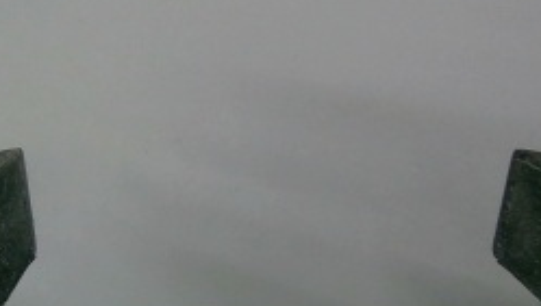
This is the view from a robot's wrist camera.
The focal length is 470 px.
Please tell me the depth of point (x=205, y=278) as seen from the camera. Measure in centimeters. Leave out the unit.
12.0
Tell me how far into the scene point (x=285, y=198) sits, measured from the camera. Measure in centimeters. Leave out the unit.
13.0
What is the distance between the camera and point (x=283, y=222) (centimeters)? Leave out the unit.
12.6
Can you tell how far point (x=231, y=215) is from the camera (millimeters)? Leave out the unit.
129
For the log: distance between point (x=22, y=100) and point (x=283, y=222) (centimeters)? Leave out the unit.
10.7
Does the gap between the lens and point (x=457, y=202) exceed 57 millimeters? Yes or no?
yes
